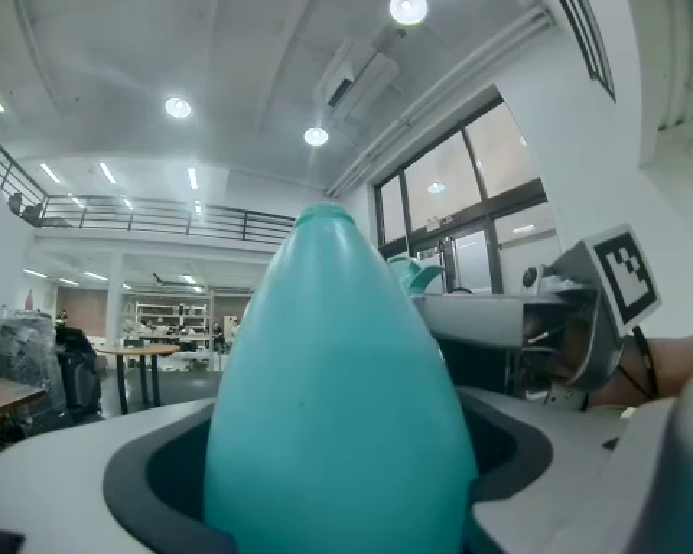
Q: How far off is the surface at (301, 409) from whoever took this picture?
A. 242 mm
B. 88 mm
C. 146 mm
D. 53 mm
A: D.
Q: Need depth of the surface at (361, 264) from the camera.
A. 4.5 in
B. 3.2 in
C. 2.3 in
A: B.
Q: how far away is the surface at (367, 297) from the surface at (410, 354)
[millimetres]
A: 22 mm
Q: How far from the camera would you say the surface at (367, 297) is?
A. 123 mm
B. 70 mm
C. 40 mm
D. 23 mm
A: B.
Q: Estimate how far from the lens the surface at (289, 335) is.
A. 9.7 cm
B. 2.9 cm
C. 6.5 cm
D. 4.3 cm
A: C.
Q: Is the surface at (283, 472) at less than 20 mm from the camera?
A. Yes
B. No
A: B.
